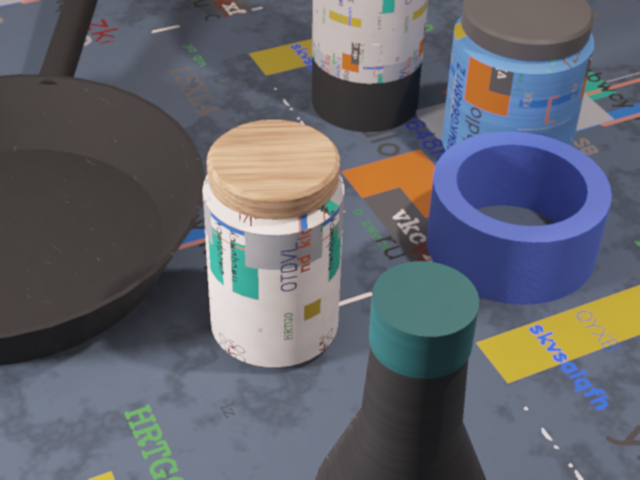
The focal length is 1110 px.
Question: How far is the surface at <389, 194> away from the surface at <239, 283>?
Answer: The surface at <389, 194> and the surface at <239, 283> sit about 184mm from each other.

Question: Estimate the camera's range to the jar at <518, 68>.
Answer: Seen from the camera, the jar at <518, 68> lies at a depth of 660mm.

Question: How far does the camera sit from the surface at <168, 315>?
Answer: The camera sees the surface at <168, 315> at a depth of 626mm.

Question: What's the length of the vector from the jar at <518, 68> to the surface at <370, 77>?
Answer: Measured in 3D, the distance from the jar at <518, 68> to the surface at <370, 77> is 111mm.

